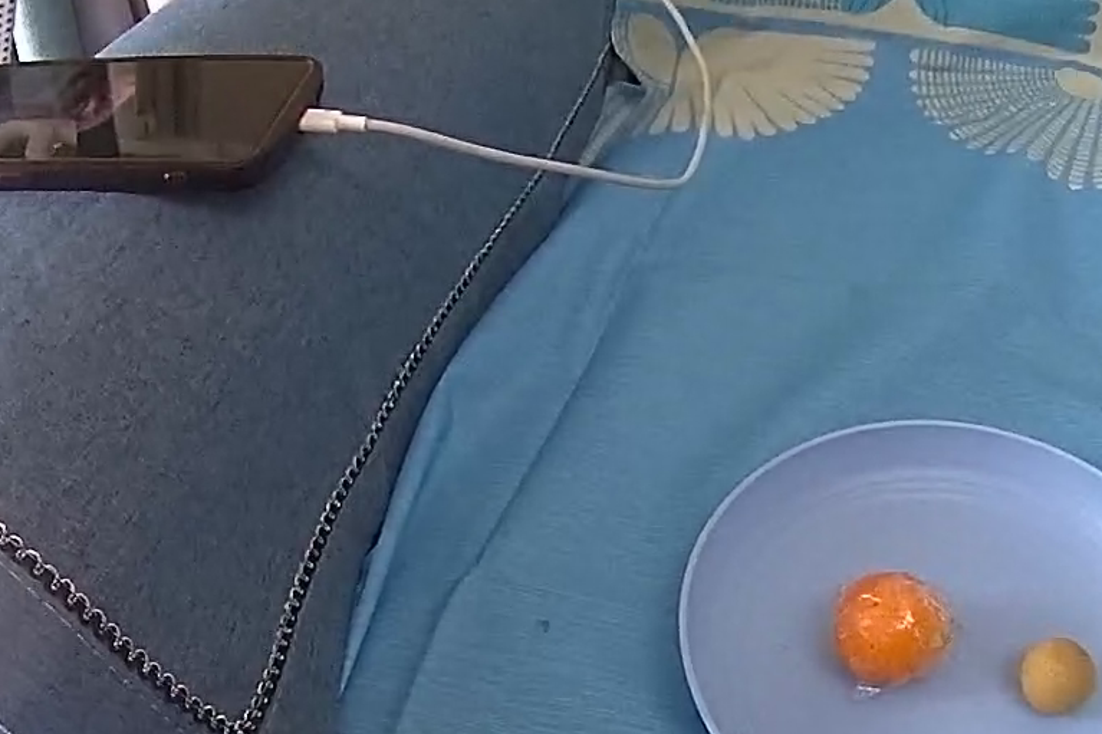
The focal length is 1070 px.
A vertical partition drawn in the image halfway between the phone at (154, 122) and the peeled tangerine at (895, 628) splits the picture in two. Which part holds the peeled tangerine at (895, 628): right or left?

right

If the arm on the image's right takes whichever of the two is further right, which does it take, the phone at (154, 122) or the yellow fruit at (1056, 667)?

the yellow fruit

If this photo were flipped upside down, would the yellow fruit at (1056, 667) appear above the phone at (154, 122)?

yes

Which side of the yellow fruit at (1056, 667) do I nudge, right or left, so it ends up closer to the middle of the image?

right

